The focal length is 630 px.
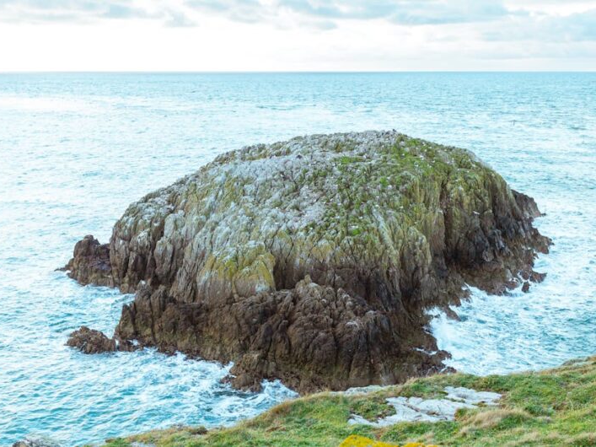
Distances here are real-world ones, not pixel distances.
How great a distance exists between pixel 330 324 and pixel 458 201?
17.0m

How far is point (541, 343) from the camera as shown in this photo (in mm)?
35769

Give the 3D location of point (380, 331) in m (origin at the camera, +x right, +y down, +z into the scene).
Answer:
(4.32, 5.61, 33.02)

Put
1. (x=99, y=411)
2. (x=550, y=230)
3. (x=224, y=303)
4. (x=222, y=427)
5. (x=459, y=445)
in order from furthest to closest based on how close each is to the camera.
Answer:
(x=550, y=230) > (x=224, y=303) > (x=99, y=411) > (x=222, y=427) > (x=459, y=445)

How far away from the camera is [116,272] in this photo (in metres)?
44.3

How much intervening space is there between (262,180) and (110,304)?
511 inches

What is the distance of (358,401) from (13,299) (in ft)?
92.9

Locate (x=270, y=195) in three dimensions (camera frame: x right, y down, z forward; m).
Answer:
(-1.87, -1.90, 42.64)

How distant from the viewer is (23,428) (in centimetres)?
2875

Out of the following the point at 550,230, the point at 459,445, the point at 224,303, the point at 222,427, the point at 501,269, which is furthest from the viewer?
the point at 550,230

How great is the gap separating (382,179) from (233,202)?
34.0 ft

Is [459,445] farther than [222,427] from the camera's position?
No

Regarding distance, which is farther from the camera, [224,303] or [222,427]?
[224,303]

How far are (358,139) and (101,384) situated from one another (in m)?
28.4

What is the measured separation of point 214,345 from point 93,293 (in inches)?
519

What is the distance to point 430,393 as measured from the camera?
24701 mm

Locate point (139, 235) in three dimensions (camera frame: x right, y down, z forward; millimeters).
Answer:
(-10759, 829, 43248)

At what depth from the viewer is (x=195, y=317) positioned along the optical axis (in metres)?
35.8

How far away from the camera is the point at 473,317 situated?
125 feet

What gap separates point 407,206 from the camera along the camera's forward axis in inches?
1658

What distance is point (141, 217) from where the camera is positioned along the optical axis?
1761 inches

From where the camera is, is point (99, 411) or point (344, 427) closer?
point (344, 427)

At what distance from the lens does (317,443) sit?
68.2 feet
